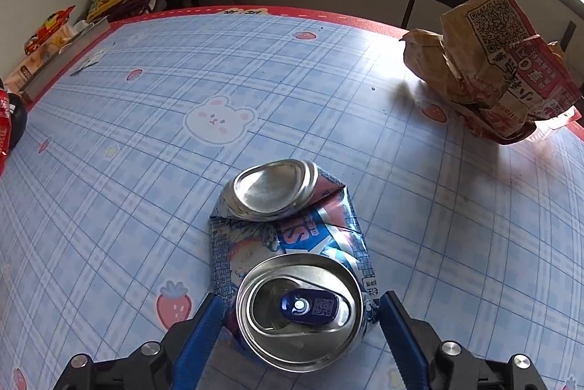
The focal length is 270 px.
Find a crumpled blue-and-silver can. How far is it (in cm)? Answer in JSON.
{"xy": [290, 266], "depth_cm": 12.0}
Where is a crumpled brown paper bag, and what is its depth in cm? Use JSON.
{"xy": [487, 66], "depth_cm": 11.7}
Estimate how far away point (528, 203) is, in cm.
16.0
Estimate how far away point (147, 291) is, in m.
0.145
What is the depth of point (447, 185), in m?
0.168
